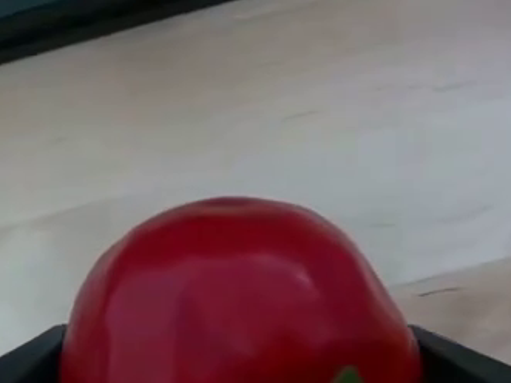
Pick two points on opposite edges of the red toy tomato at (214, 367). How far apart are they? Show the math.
Actual size: about 6.1 cm
Edges: (60, 367), (419, 367)
Apparent size = 419 - 60 = 359 px
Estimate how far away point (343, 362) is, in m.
0.07
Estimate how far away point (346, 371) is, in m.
0.07
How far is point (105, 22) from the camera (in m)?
0.15
